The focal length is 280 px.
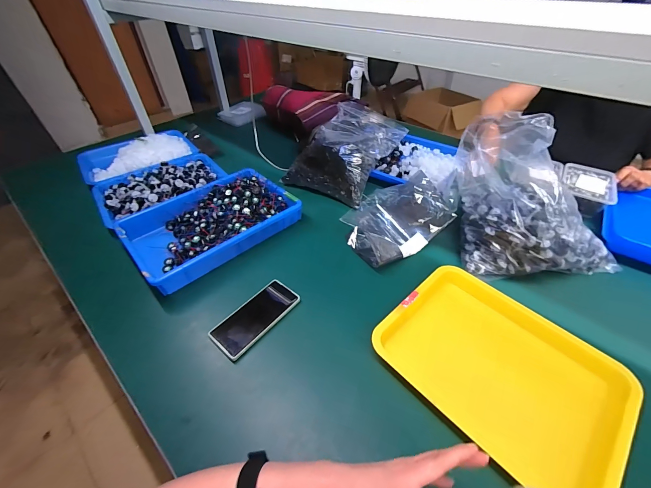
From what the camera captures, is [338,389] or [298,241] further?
[298,241]

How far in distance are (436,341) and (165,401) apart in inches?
17.61

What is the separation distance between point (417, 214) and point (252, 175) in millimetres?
418

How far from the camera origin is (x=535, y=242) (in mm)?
540

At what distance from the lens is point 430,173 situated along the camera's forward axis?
0.783 meters

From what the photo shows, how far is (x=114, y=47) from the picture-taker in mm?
764

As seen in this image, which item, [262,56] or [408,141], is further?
[262,56]

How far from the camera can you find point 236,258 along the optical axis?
60.0 centimetres

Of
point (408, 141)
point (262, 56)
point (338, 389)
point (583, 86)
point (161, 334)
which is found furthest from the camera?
point (262, 56)

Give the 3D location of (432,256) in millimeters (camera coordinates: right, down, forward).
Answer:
(231, 28, 617)

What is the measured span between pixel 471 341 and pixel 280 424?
35.0 centimetres

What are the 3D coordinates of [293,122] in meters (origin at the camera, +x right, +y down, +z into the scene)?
(-0.107, -0.410, 0.961)

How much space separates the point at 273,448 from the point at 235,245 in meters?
0.355

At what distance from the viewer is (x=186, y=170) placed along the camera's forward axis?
75.3 cm

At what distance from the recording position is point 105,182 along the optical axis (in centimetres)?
66.2

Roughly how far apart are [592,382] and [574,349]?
0.160 feet

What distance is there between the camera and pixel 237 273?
57.2 cm

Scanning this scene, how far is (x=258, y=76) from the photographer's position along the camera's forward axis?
2.073 m

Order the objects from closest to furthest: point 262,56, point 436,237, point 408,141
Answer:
point 436,237
point 408,141
point 262,56

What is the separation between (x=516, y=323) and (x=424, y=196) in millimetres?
305

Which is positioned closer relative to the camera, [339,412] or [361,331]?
[339,412]

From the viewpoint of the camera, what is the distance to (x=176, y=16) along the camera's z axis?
0.822 m

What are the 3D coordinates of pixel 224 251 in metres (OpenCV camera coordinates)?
(-0.202, 0.016, 0.570)
